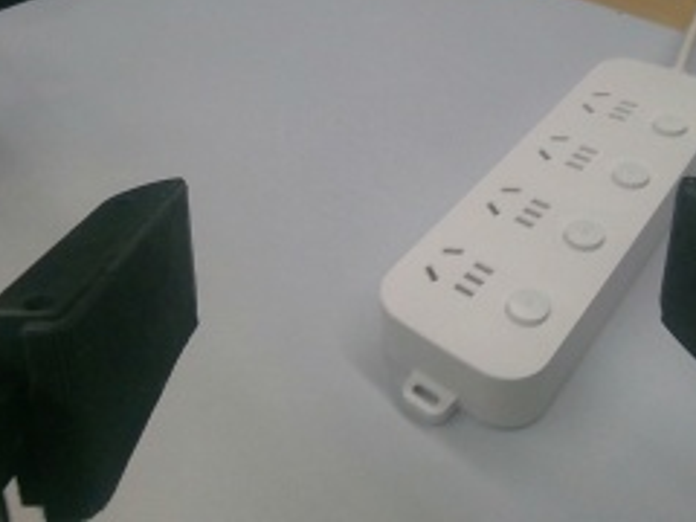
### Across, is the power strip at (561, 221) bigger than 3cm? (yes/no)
Yes.

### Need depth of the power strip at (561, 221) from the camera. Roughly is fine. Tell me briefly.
The estimated depth of the power strip at (561, 221) from the camera is 24cm.

